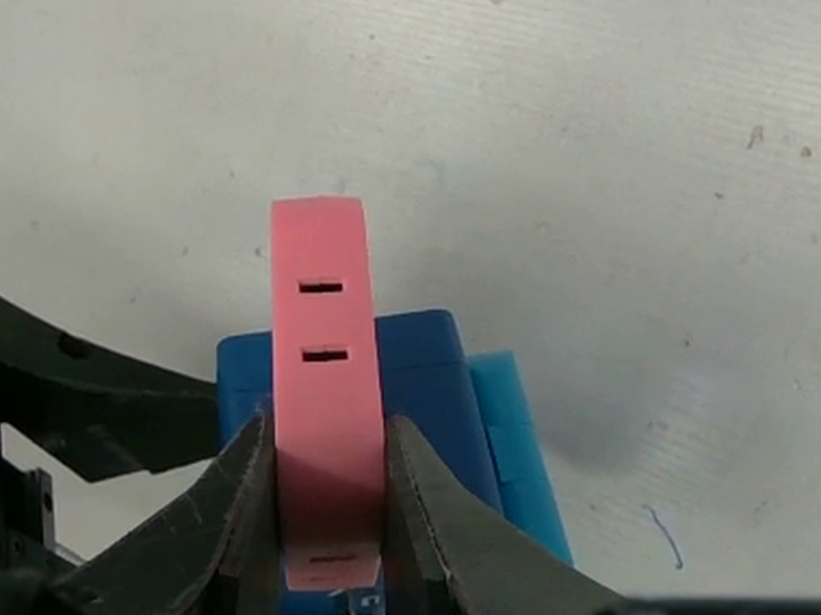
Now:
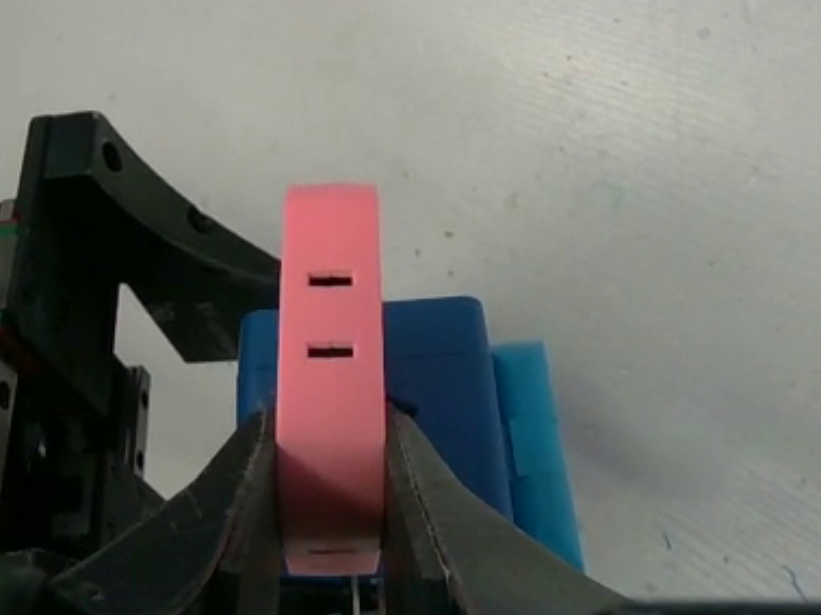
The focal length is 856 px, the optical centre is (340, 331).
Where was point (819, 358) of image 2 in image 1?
[648, 306]
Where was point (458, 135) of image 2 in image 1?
[277, 127]
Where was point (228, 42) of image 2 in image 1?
[28, 55]
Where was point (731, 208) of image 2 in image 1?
[547, 171]
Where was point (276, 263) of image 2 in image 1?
moved
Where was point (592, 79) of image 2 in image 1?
[398, 56]
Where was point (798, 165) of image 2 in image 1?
[603, 121]
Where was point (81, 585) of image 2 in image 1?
on the gripper
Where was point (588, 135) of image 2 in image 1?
[402, 113]
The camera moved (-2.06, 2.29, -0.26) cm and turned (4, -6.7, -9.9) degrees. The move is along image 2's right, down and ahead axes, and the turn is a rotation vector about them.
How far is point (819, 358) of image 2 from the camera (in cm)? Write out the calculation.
Match in image 1: (648, 306)
Lens distortion: small
Corrected for the turn = (648, 306) rotated by (-4, 6.7, 9.9) degrees = (762, 431)
Disparity in y = 431 − 358 = 73 px
Pixels from centre = 431 − 331 = 100 px
Depth = (focal length × move down − pixels from centre × move ahead) ÷ disparity = (856 × 2.29 − 100 × (-0.26)) ÷ 73 = (1960.24 − (-26)) ÷ 73 = 1986.24 ÷ 73 = 27.2 cm
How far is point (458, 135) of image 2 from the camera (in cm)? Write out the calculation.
Match in image 1: (277, 127)
Lens distortion: small
Corrected for the turn = (277, 127) rotated by (-4, 6.7, 9.9) degrees = (407, 190)
Disparity in y = 190 − 135 = 55 px
Pixels from centre = 190 − 331 = -141 px
Depth = (focal length × move down − pixels from centre × move ahead) ÷ disparity = (856 × 2.29 − (-141) × (-0.26)) ÷ 55 = (1960.24 − 36.66) ÷ 55 = 1923.58 ÷ 55 = 35.0 cm
